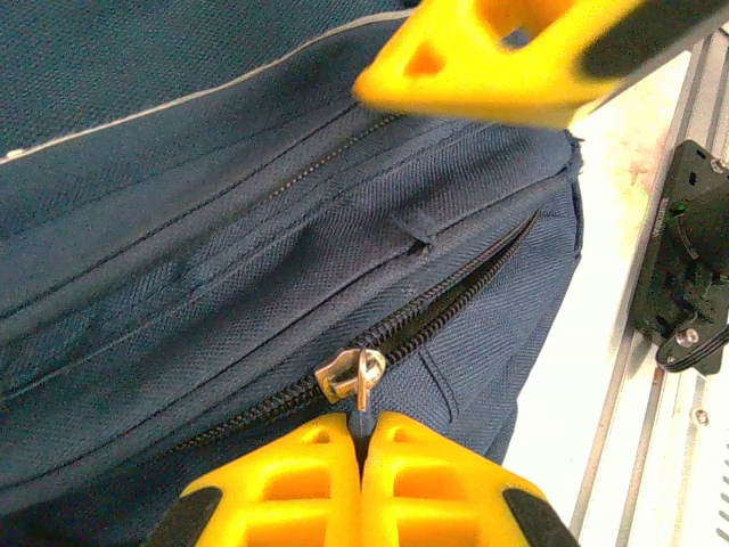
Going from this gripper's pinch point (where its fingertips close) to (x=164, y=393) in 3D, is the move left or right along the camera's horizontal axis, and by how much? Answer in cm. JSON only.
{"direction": "left", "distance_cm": 3.9}

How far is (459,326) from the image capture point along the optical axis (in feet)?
0.359

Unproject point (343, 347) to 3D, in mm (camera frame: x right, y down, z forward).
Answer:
(-3, 15, 94)

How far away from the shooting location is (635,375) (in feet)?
0.917

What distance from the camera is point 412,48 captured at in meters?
0.066

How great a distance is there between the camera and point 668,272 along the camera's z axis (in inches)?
12.13

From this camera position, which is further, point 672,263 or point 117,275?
point 672,263

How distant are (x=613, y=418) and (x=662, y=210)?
17.3 cm

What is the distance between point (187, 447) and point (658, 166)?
410 millimetres

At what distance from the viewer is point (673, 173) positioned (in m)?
0.355

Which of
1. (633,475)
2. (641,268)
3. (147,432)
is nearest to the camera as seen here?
(147,432)

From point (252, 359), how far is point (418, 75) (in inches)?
2.38

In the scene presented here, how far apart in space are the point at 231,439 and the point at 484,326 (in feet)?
0.217

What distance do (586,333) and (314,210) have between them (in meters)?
0.230

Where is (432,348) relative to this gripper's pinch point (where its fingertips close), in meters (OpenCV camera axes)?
(0.017, -0.018, 0.011)

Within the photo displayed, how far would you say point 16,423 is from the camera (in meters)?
0.092

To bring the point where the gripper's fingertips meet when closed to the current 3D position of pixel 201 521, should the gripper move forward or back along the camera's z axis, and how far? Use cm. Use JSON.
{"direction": "back", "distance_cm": 3.7}

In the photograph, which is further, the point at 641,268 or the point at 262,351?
the point at 641,268

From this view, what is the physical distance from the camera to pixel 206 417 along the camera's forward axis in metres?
0.090

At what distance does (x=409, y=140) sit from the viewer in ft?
0.385

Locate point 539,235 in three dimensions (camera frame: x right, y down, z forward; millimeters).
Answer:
(52, -12, 129)

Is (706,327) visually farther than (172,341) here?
Yes

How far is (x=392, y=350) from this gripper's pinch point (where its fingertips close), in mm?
20

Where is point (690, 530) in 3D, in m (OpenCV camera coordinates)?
(0.189, 0.143, 0.251)

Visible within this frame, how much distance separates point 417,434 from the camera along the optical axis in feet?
0.266

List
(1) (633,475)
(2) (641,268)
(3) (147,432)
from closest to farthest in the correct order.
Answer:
(3) (147,432) → (1) (633,475) → (2) (641,268)

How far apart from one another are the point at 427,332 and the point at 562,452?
190 mm
